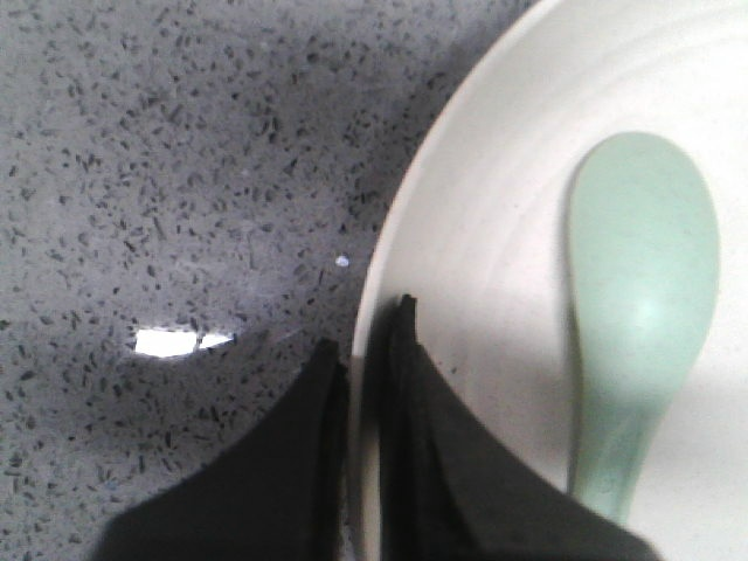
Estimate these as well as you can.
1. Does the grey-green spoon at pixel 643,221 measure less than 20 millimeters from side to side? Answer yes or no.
no
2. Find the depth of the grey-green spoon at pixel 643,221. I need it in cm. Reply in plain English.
The grey-green spoon at pixel 643,221 has a depth from the camera of 14.6 centimeters.
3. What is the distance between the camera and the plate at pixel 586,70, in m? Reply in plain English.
The plate at pixel 586,70 sits 0.140 meters from the camera.
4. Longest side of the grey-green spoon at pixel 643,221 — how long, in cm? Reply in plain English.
The length of the grey-green spoon at pixel 643,221 is about 8.2 centimeters.
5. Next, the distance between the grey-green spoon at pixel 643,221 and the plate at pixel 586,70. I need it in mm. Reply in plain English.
The vector from the grey-green spoon at pixel 643,221 to the plate at pixel 586,70 has a length of 40 millimeters.
